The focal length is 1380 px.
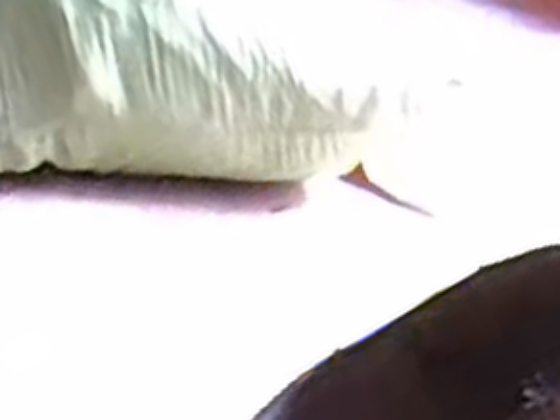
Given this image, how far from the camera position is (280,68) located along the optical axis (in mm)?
1698

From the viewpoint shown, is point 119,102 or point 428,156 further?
point 428,156

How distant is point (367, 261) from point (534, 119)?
63.4 cm

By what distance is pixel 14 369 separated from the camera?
1.405 m

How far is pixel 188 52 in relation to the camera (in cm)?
167.7

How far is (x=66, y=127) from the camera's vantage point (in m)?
1.718

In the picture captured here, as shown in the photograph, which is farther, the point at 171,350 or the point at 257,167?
the point at 257,167

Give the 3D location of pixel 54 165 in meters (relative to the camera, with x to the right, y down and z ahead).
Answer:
(-0.293, -0.057, 1.780)

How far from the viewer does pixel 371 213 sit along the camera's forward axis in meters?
1.917

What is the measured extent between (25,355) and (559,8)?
1.667 metres

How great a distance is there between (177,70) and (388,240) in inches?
15.93

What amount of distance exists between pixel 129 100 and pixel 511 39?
3.085 ft

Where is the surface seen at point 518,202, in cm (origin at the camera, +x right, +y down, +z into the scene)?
(34.7, -1.2, 207.8)

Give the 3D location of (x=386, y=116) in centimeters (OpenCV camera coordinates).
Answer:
(13.2, -11.8, 175.8)

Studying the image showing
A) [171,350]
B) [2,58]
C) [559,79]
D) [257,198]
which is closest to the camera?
[171,350]

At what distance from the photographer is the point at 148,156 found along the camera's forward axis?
1.743 meters

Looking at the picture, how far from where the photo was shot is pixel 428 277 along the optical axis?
5.509 ft

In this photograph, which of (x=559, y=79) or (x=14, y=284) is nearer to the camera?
(x=14, y=284)

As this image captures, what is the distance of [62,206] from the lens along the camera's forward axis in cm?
177.6

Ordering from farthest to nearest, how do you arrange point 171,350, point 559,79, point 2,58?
point 559,79 → point 2,58 → point 171,350

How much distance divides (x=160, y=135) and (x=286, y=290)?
250 mm

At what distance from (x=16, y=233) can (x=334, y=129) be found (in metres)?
0.419

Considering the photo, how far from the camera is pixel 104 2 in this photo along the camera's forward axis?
1645 millimetres
